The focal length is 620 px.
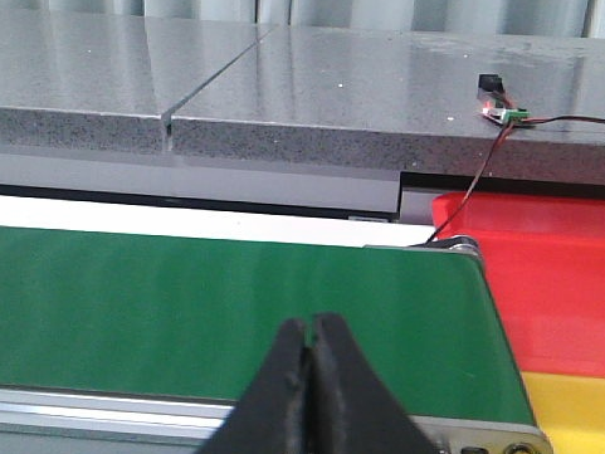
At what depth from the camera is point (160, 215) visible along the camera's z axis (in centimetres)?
61.2

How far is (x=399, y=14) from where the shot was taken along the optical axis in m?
1.138

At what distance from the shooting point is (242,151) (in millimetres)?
584

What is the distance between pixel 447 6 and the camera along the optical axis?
115.8 centimetres

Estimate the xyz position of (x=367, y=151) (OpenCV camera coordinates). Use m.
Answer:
(0.060, -0.070, 0.568)

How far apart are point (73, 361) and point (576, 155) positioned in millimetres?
444

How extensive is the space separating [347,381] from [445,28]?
3.907 ft

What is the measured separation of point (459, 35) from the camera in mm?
1062

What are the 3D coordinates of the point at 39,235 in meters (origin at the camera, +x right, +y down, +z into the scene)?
(-0.175, 0.006, 0.416)

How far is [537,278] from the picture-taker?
20.37 inches

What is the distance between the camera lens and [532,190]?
1.906ft

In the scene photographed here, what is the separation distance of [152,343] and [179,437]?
0.049 m

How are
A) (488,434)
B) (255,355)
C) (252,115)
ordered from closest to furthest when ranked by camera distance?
(488,434), (255,355), (252,115)

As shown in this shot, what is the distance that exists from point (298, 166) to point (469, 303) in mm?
281

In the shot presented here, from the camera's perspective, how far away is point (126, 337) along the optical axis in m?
0.322

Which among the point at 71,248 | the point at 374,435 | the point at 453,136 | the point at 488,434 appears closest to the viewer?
the point at 374,435

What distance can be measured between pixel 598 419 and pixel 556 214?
25.4cm

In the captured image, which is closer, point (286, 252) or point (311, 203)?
point (286, 252)

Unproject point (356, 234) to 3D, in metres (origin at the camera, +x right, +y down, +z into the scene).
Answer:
(0.051, 0.007, 0.584)

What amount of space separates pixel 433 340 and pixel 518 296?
197 millimetres

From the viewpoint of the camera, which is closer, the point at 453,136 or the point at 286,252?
the point at 286,252

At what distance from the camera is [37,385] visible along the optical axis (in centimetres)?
29.0

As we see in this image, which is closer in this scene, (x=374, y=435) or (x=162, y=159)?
(x=374, y=435)
